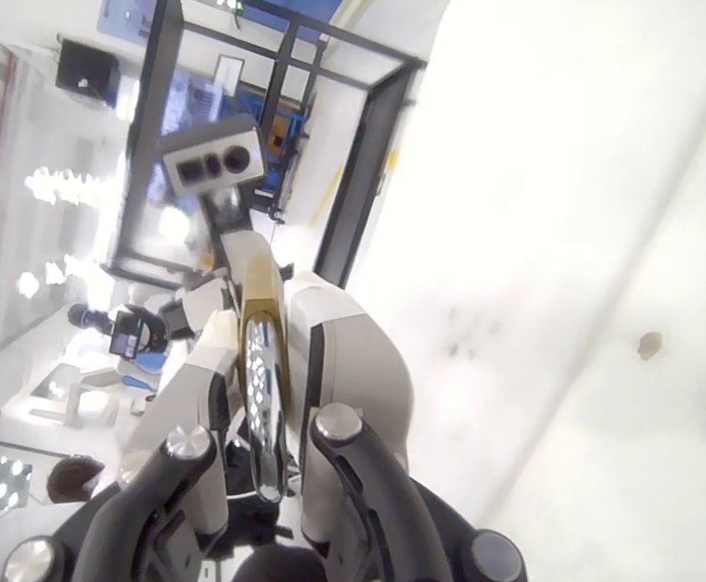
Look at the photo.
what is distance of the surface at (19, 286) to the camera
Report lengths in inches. Roughly 195.9 inches
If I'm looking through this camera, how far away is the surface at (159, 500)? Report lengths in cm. Roughly 6.9 centimeters
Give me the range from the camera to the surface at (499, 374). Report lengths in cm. Roughly 32.1 centimeters
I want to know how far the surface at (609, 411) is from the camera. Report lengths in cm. Roughly 24.0 centimeters
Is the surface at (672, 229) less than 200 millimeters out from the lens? No
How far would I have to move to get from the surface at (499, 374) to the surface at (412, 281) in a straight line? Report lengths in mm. Roughly 179 millimeters
